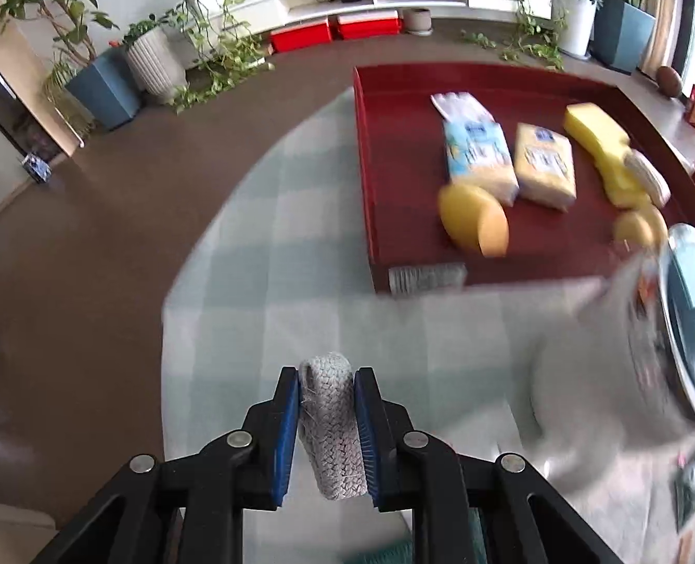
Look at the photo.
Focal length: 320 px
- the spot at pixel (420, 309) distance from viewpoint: 201 mm
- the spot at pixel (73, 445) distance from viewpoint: 666 mm
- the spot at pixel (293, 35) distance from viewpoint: 1388 mm
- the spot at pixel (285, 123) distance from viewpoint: 1109 mm
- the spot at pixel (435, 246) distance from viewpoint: 217 mm
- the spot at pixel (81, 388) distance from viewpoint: 752 mm
